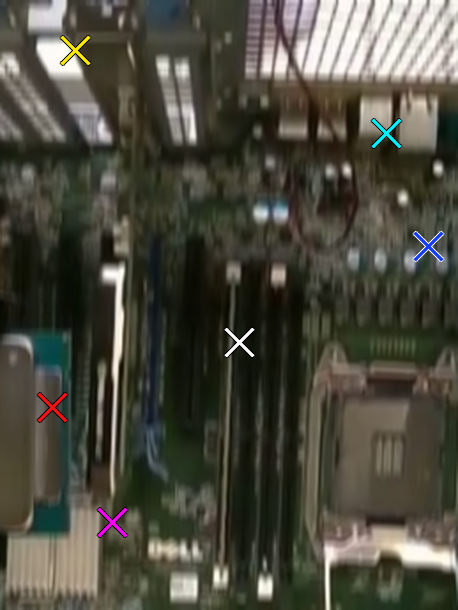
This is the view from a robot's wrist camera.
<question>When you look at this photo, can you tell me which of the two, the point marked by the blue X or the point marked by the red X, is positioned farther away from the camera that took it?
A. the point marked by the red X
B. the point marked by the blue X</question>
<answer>B.</answer>
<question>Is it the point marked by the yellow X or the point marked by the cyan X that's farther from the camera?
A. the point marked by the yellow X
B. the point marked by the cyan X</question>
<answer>B.</answer>
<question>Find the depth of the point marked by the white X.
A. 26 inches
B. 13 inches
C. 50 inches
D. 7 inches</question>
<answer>B.</answer>
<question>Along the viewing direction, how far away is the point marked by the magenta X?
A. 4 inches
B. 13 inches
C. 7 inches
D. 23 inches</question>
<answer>B.</answer>
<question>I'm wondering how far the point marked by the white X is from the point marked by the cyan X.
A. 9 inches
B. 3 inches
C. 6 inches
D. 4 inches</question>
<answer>D.</answer>
